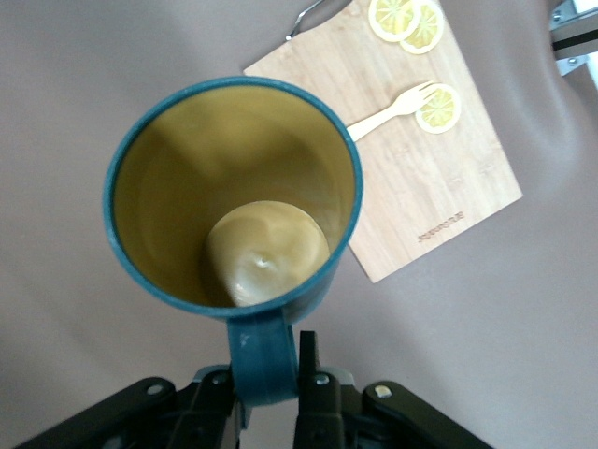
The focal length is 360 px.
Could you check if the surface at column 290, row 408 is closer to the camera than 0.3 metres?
nope
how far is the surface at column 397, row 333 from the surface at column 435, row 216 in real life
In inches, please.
7.5 inches
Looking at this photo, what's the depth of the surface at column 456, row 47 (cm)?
44.2 centimetres
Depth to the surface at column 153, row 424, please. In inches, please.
4.1 inches
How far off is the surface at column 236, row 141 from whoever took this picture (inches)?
5.9 inches
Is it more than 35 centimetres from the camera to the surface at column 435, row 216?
yep
